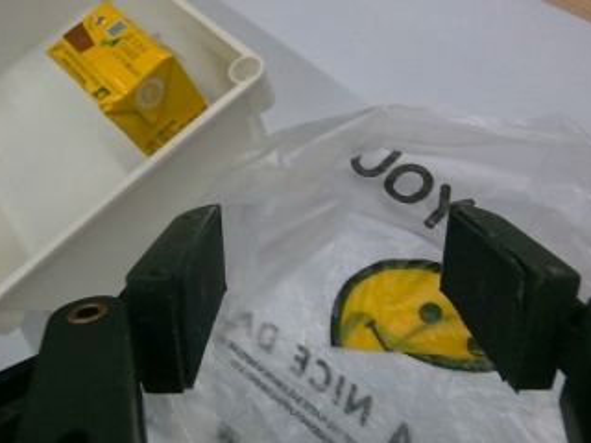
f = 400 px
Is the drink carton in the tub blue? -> No, it's yellow.
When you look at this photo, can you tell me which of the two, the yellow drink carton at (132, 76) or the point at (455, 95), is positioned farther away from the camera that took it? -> the point at (455, 95)
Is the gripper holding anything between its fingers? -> No, its fingers are open and empty.
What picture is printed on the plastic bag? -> A yellow smiley face.
